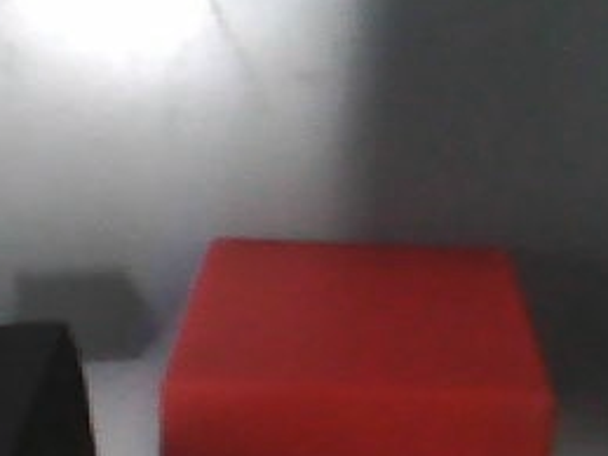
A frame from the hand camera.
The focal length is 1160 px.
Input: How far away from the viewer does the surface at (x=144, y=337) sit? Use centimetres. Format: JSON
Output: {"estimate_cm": 15.3}
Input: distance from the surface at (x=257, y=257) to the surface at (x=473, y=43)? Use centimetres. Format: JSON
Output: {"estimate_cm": 3.6}
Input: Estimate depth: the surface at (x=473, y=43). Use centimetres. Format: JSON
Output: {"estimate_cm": 13.8}
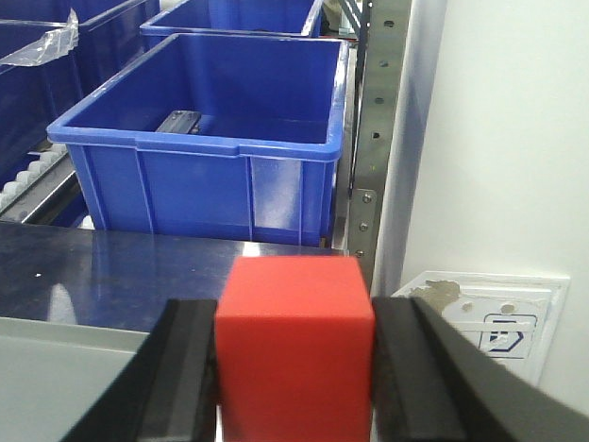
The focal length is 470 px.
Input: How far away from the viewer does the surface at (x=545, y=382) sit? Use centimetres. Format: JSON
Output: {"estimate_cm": 93.3}
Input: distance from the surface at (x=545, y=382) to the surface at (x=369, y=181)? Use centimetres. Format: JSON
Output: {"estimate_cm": 58.0}
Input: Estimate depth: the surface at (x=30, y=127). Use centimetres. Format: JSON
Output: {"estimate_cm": 84.6}
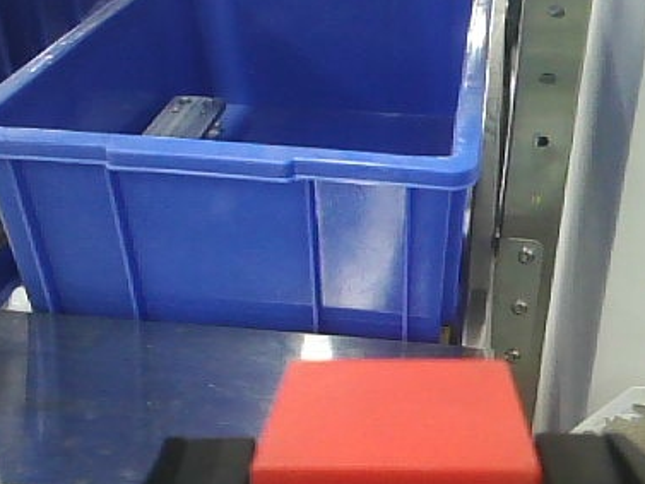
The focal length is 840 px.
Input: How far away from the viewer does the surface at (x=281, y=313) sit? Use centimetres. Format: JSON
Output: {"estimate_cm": 62.0}
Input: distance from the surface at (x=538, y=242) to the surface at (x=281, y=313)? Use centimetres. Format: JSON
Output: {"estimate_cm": 22.8}
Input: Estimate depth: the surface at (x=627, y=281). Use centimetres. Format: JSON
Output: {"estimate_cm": 78.7}
